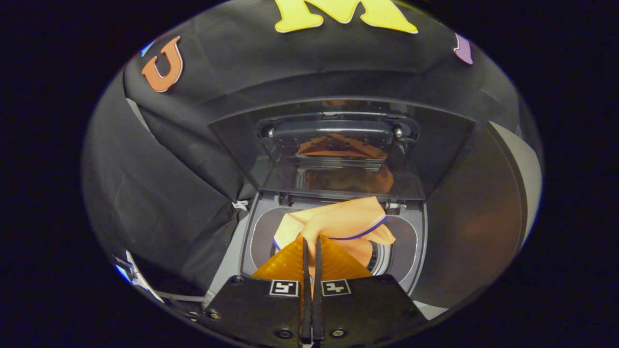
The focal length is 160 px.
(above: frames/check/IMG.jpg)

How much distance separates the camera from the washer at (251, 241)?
27.3cm
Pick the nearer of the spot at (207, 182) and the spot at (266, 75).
the spot at (266, 75)
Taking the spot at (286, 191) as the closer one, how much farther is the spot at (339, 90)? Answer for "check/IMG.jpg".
9.9cm
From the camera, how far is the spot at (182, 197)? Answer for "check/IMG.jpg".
65.7cm
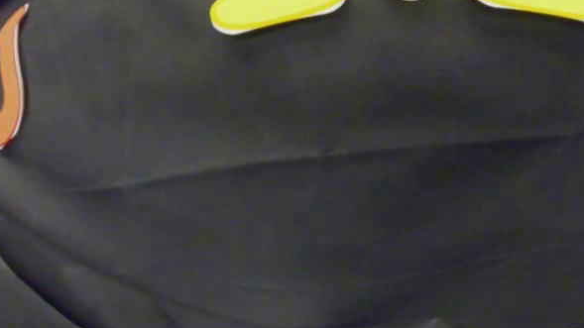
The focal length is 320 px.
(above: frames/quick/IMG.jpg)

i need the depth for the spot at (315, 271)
49.5cm
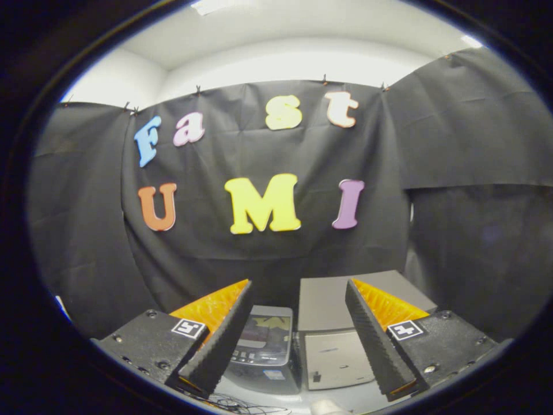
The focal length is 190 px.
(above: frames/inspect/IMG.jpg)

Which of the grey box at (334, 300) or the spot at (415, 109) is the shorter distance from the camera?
the grey box at (334, 300)
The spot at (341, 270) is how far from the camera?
95.4cm
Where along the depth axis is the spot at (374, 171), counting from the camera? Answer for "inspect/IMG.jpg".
87.6cm
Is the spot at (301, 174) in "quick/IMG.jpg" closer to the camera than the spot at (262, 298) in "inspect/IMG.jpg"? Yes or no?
yes
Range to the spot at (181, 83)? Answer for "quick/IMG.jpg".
32.4cm
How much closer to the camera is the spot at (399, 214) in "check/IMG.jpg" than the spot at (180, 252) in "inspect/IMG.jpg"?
75.1cm
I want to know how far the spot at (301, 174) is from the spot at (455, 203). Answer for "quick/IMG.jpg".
19.8cm
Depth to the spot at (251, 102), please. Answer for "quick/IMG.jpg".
32.7cm
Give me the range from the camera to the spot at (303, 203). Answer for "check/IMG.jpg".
30.3cm
